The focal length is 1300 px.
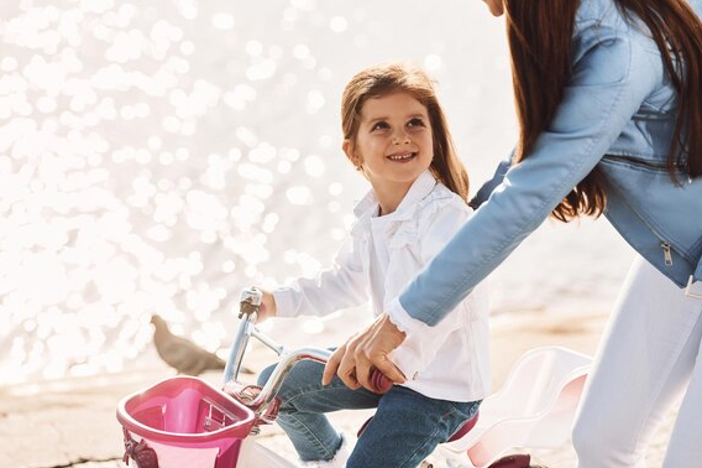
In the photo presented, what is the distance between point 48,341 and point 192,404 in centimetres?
535

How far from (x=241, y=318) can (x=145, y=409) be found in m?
0.38

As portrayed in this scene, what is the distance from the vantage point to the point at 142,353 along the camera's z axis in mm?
7678

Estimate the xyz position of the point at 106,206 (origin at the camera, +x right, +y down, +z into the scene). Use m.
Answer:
(-1.87, -0.21, 9.96)

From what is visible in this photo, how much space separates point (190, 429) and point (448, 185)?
86 centimetres

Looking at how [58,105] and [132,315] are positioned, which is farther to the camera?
[58,105]

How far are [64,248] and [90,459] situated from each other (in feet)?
15.6

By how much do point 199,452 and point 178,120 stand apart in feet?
31.2

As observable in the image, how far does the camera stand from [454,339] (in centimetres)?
282

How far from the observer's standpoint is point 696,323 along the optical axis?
2523 mm

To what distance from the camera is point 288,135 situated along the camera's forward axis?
11841 millimetres

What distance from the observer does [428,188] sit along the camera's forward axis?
2.94 m

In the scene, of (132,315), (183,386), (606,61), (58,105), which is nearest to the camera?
(606,61)

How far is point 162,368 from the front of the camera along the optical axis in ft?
23.5

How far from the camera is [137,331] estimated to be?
8057 millimetres

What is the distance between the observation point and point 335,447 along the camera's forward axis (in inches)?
122

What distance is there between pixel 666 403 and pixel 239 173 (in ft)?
27.5

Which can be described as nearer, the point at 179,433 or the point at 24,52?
the point at 179,433

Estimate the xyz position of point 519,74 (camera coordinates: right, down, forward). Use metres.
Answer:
(0.29, -0.27, 2.23)

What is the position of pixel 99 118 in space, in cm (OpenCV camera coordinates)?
(-226, -104, 1170)

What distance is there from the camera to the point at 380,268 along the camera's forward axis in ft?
9.87

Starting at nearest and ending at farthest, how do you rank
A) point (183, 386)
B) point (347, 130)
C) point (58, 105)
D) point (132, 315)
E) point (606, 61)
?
point (606, 61) < point (183, 386) < point (347, 130) < point (132, 315) < point (58, 105)

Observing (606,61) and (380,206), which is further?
(380,206)
